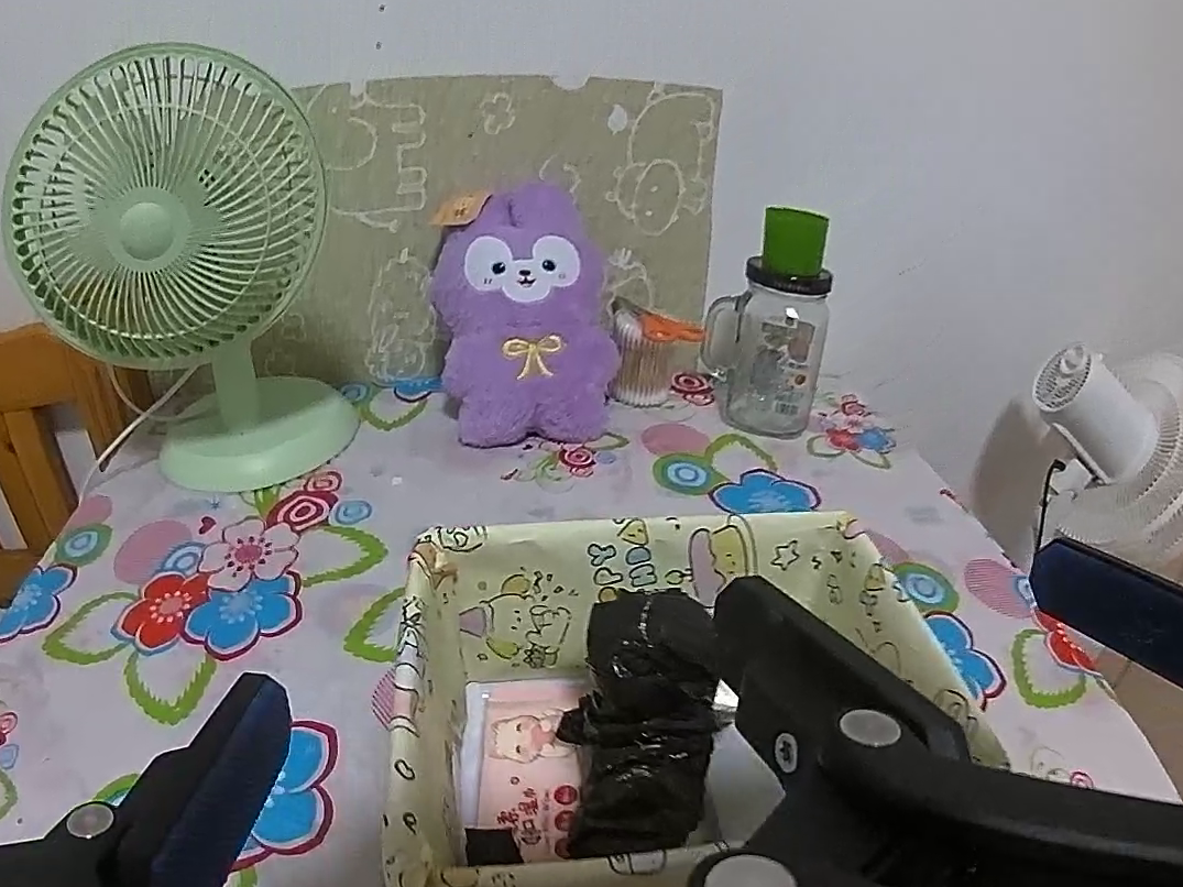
- If a finger tracing straight across the picture must touch the thin pink packet at (534, 775) before the green lid, does it start from the right or left?
- left
- Which edge should a side-to-side scan start from, left or right, if the thin pink packet at (534, 775) is meant to come ahead of the green lid?
- left
- If this photo were rotated 90 degrees counterclockwise, would the green desk fan end up above or below the purple plush toy?
- below
- If the green desk fan and the purple plush toy were both pushed leftward across the camera's view, which of the green desk fan or the purple plush toy would be in the lead?
- the green desk fan
- In a depth image where larger numbers mean farther from the camera, which would have the larger value, the green lid or the thin pink packet at (534, 775)?
- the green lid
